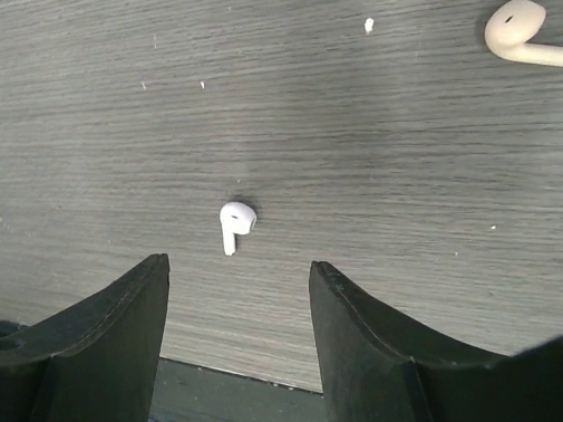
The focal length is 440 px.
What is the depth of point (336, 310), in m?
0.110
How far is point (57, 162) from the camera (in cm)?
26.8
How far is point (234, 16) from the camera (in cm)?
19.2
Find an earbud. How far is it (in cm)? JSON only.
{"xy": [513, 26], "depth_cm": 14.4}
